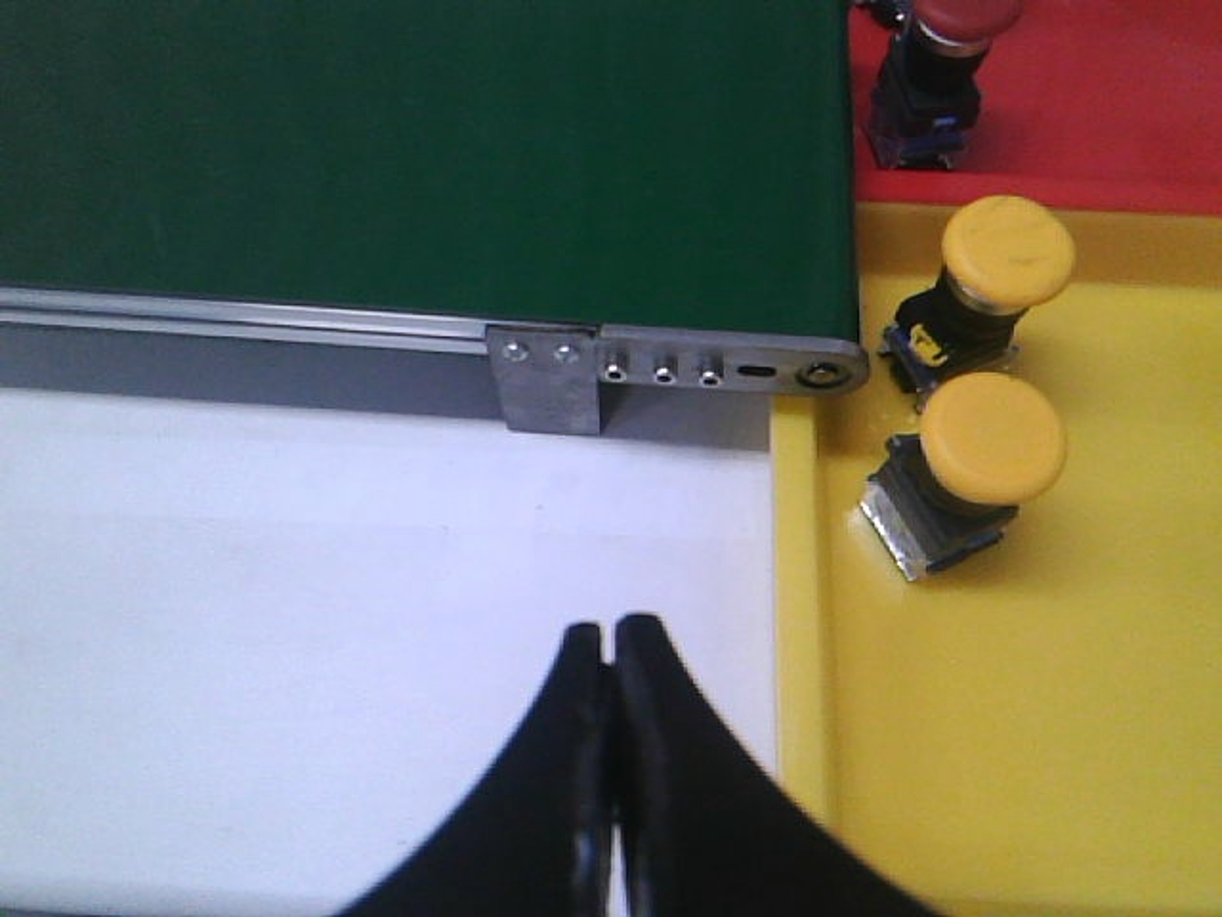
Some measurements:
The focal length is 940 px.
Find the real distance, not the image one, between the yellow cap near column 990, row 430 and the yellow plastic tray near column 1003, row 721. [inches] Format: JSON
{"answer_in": 4.0}

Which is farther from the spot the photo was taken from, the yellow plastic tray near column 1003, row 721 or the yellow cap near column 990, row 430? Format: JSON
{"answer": "yellow plastic tray"}

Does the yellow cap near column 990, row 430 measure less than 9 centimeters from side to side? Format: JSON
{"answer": true}

